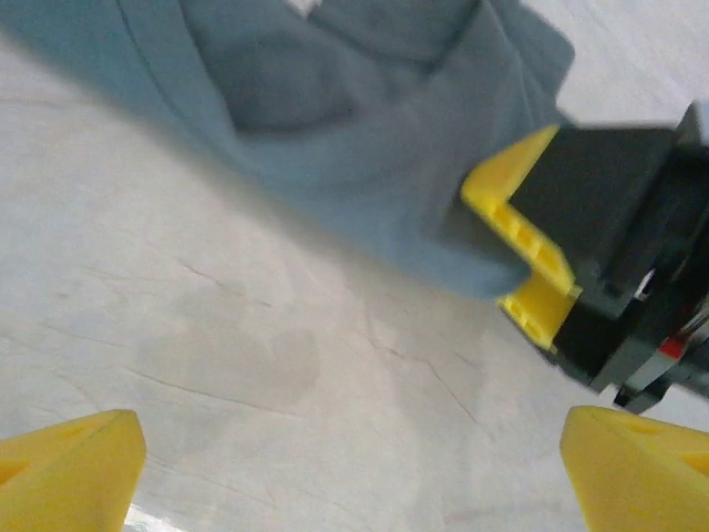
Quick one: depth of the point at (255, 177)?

Roughly 213 millimetres

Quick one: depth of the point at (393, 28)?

Roughly 240 millimetres

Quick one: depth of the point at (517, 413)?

Roughly 250 millimetres

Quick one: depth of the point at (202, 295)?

Roughly 206 millimetres

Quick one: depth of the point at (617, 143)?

Roughly 137 millimetres

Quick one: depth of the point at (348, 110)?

Roughly 222 millimetres

